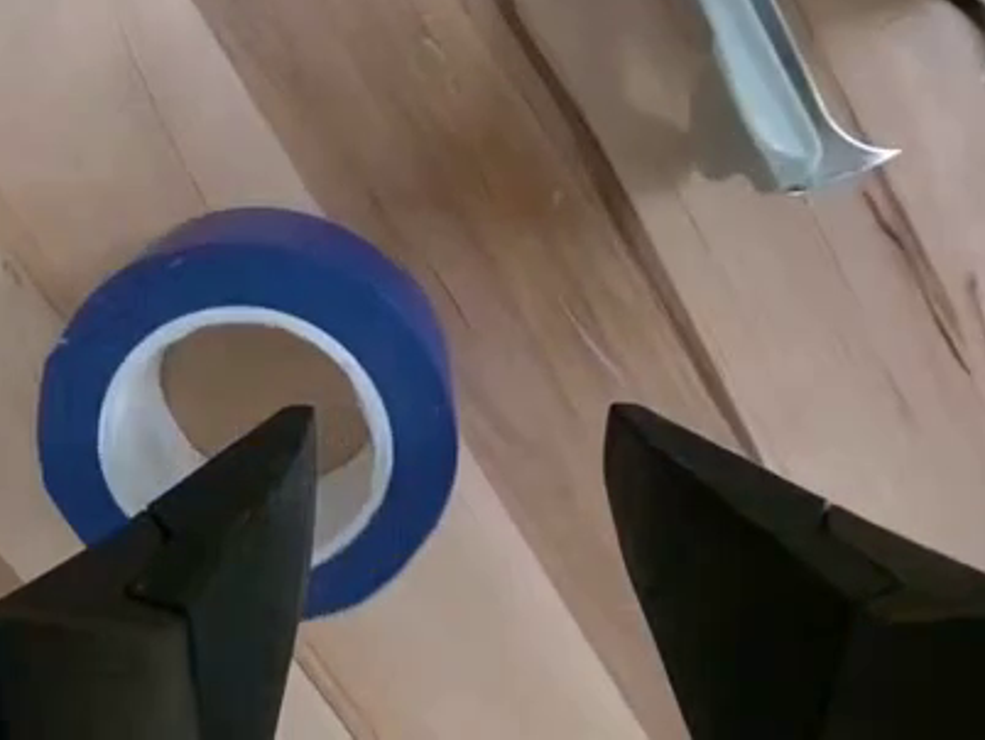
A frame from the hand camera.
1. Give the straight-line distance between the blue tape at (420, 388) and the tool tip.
The gap is 0.010 meters.
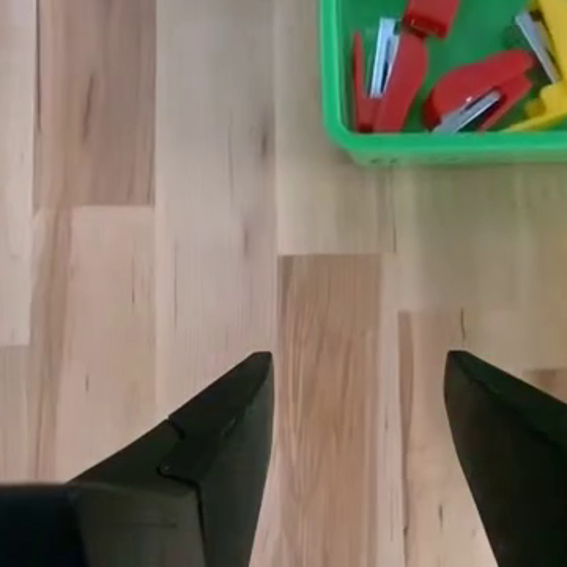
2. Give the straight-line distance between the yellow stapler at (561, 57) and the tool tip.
The gap is 0.141 meters.
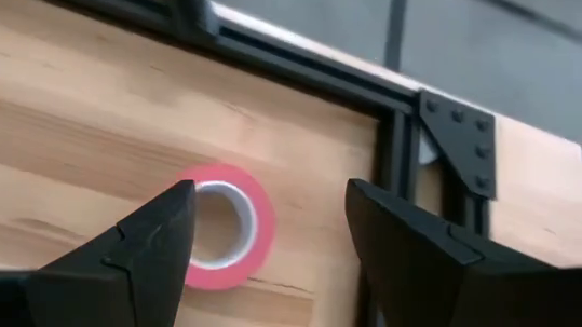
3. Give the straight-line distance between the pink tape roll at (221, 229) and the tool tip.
The gap is 0.093 meters.
